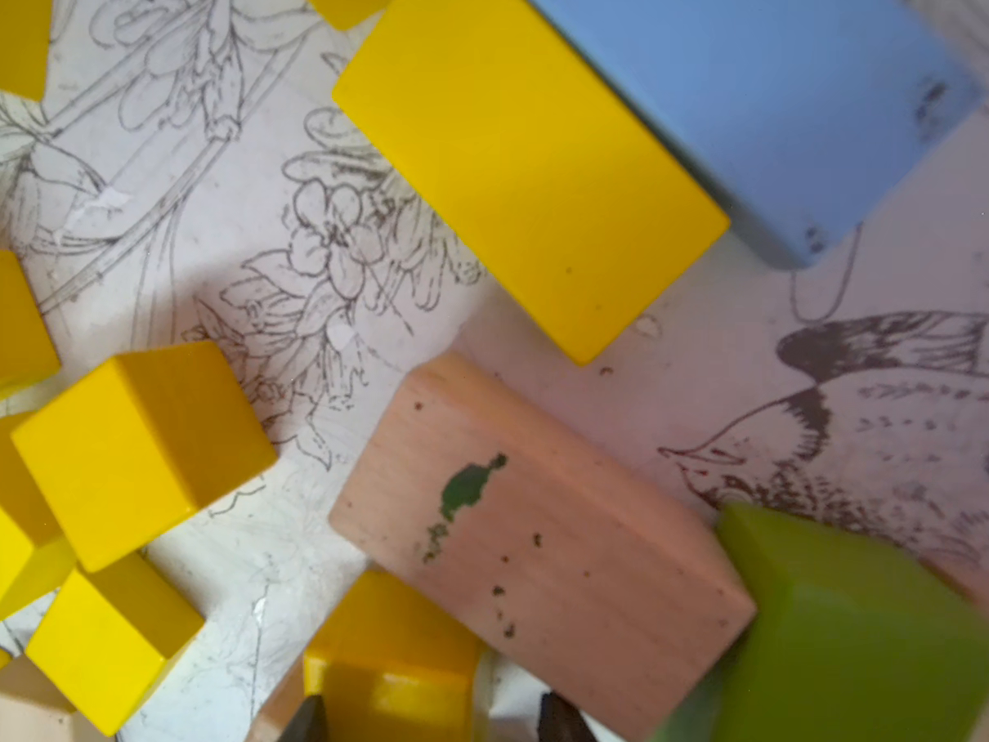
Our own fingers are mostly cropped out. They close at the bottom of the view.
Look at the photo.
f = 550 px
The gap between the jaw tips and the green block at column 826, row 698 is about 5.9 cm.
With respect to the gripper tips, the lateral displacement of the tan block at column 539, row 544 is 1.5 cm right.
